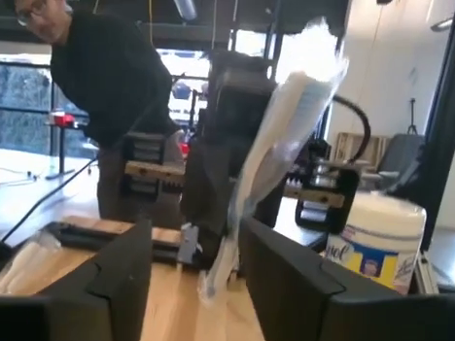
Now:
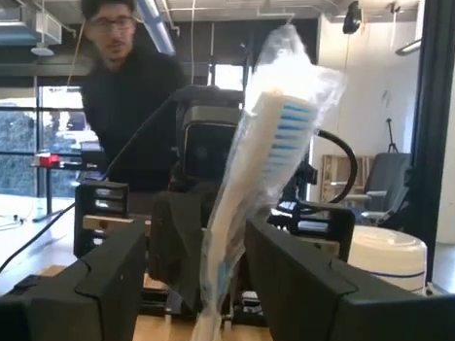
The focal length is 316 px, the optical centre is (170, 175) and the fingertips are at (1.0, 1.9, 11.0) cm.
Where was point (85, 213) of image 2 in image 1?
[127, 159]
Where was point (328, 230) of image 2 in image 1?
[335, 187]
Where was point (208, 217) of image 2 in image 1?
[238, 167]
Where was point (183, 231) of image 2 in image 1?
[213, 178]
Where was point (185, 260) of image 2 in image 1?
[214, 201]
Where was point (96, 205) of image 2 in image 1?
[135, 154]
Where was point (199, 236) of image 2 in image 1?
[228, 184]
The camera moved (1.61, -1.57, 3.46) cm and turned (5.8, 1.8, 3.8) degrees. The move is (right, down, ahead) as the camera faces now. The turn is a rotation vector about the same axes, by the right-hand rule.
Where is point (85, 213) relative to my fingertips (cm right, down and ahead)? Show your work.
Match in image 1: (127, 159)
Lens distortion: small
Without the rotation = (127, 159) rotated by (-5.8, -1.8, -3.8) degrees = (117, 194)
Disparity in x = 117 - 85 = 32 px
Pixels from centre = 117 - 170 = -53 px
Depth = (focal length × move right - pixels from centre × move ahead) / disparity = (316 × 1.61 - (-53) × 3.46) / 32 = (508.76 - (-183.38)) / 32 = 692.14 / 32 = 21.6 cm
Right of the camera = (x - centre x) × depth / focal length = (85 - 170) × 21.6 / 316 = -5.8 cm
Down from the camera = (y - centre y) × depth / focal length = (213 - 175) × 21.6 / 316 = 2.6 cm
Offset = (right, down, depth) - fingertips = (-5.8, 2.6, 21.6) - (1.0, 1.9, 11.0) = (-6.8, 0.7, 10.6) cm
Would the fingertips close on that exact spot? no
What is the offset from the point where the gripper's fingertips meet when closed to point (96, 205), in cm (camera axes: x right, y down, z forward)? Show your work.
Match in image 1: (135, 154)
Lens distortion: small
Without the rotation = (135, 154) rotated by (-5.8, -1.8, -3.8) degrees = (125, 189)
Disparity in x = 125 - 96 = 29 px
Pixels from centre = 125 - 170 = -45 px
Depth = (focal length × move right - pixels from centre × move ahead) / disparity = (316 × 1.61 - (-45) × 3.46) / 29 = (508.76 - (-155.7)) / 29 = 664.46 / 29 = 22.9 cm
Right of the camera = (x - centre x) × depth / focal length = (96 - 170) × 22.9 / 316 = -5.4 cm
Down from the camera = (y - centre y) × depth / focal length = (205 - 175) × 22.9 / 316 = 2.2 cm
Offset = (right, down, depth) - fingertips = (-5.4, 2.2, 22.9) - (1.0, 1.9, 11.0) = (-6.4, 0.3, 11.9) cm
Would the fingertips close on that exact spot? no
